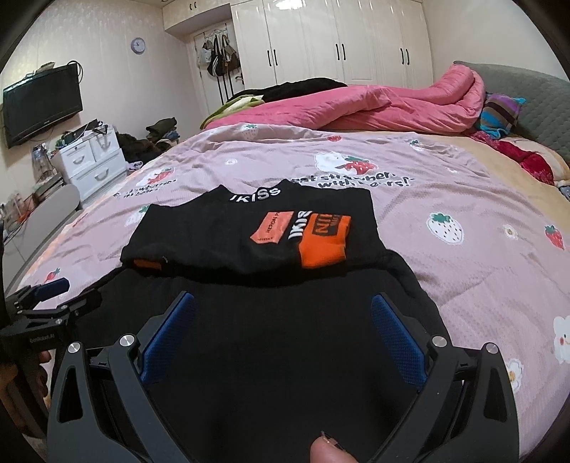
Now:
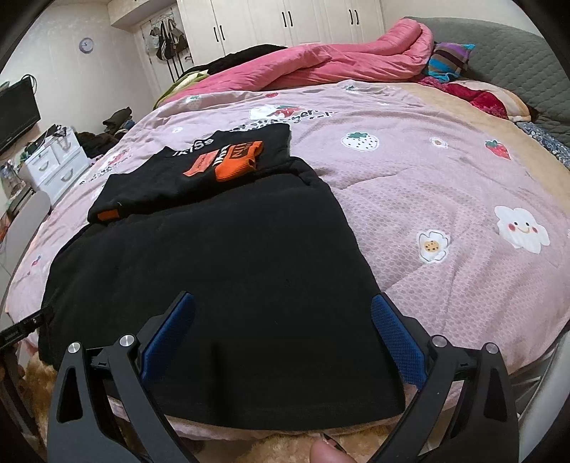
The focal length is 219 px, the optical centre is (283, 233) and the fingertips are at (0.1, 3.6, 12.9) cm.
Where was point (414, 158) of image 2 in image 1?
[495, 257]
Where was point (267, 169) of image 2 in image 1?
[360, 261]
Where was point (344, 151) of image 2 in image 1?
[433, 241]
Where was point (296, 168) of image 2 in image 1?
[396, 268]
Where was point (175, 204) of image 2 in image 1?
[240, 282]
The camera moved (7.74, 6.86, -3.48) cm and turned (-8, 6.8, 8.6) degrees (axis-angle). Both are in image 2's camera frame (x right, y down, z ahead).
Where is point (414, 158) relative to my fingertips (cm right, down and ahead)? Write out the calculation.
In image 1: (495, 257)
Lens distortion: too large to triangulate
Depth: about 25.3 cm
Right of the camera: about 18.4 cm
Down from the camera: about -10.5 cm
Offset = (right, down, depth) - fingertips = (18.4, -10.5, 25.3) - (0.1, 3.6, 12.9) = (18.3, -14.1, 12.4) cm
Would the fingertips close on that exact spot? no
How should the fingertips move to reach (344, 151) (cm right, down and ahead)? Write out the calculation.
In image 1: (433, 241)
Lens distortion: too large to triangulate
Depth: about 29.3 cm
Right of the camera: about 8.9 cm
Down from the camera: about -12.0 cm
Offset = (right, down, depth) - fingertips = (8.9, -12.0, 29.3) - (0.1, 3.6, 12.9) = (8.8, -15.6, 16.4) cm
Would the fingertips close on that exact spot? no
